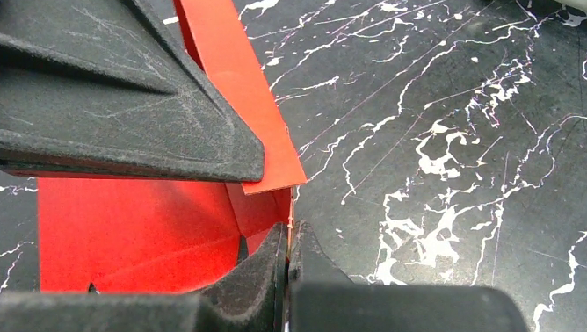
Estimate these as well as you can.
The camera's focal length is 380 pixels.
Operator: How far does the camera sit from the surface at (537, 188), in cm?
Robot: 21.7 centimeters
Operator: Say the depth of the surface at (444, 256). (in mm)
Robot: 197 millimeters
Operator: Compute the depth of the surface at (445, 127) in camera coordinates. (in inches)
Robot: 9.6 inches
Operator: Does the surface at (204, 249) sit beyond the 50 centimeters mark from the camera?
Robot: no
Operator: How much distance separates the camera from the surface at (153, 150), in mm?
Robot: 109 millimeters
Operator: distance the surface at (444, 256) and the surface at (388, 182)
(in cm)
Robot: 5.2 centimeters
